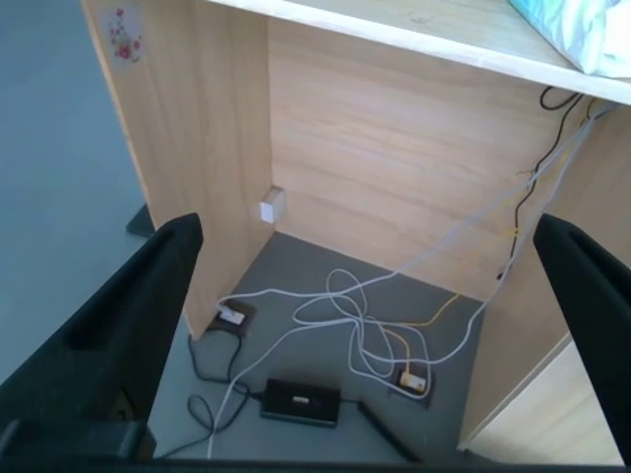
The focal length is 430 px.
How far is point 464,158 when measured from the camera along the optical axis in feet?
3.402

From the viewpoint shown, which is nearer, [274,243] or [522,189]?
[522,189]

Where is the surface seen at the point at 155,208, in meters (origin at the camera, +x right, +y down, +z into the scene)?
(-0.307, -0.054, 0.865)

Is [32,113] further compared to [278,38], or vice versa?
[32,113]

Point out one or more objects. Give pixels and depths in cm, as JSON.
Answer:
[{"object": "black power brick", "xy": [301, 402], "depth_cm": 112.7}]

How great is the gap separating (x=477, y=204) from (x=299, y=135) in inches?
19.92

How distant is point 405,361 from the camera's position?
1224 millimetres

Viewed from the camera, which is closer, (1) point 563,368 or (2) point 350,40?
(1) point 563,368

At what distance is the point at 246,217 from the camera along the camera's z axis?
1261mm

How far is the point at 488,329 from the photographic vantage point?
1182 millimetres

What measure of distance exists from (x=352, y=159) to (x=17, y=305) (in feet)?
3.657

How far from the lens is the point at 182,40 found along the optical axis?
0.753 meters

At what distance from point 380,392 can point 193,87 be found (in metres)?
0.888

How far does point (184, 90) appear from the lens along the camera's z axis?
80.8cm

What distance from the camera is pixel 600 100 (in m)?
0.815

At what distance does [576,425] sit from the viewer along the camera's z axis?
0.789 m

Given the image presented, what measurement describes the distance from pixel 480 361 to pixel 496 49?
96.2 centimetres

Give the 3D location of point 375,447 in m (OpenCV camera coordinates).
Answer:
(0.156, 0.540, 1.092)
